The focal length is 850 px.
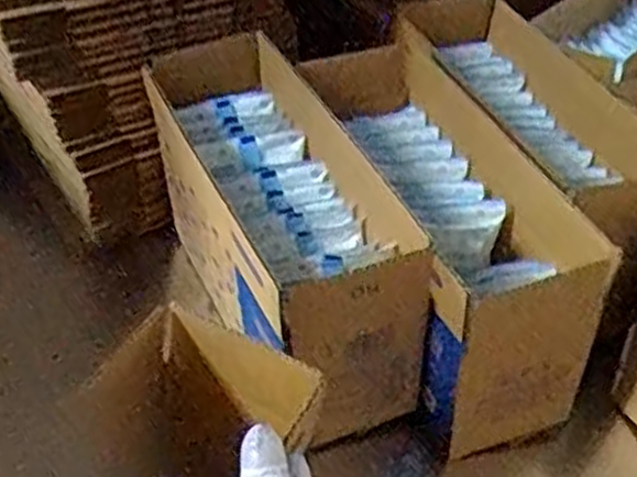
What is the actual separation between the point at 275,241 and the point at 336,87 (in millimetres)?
125

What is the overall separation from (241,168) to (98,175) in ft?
0.38

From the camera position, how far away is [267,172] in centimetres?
56.3

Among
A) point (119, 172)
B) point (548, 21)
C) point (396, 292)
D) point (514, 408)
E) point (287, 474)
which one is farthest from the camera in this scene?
point (548, 21)

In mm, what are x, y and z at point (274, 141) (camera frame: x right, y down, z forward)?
(-30, -66, 575)

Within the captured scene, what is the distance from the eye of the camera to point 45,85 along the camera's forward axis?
1.804 ft

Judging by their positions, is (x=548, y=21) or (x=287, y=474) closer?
(x=287, y=474)

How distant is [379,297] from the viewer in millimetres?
460

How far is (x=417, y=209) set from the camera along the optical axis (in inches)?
21.78

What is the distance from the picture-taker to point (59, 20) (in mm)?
517

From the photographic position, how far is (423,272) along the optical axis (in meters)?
0.46

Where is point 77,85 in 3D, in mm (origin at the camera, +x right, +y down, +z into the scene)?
(-163, -104, 570)

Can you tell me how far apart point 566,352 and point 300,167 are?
20.2 centimetres

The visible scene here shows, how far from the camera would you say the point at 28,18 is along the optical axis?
1.644 feet

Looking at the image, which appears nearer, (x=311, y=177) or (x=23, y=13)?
(x=23, y=13)

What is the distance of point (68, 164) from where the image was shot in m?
0.60

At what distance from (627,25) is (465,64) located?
194 mm

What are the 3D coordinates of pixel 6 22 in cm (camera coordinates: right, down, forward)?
(-18.4, -12.7, 49.6)

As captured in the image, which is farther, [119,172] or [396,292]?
[119,172]

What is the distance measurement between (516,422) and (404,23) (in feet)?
0.99

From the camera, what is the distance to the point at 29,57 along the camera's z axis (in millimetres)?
521

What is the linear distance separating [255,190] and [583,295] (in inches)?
8.57

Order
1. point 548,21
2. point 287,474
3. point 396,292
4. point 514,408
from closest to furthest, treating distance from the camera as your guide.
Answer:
point 287,474 → point 396,292 → point 514,408 → point 548,21
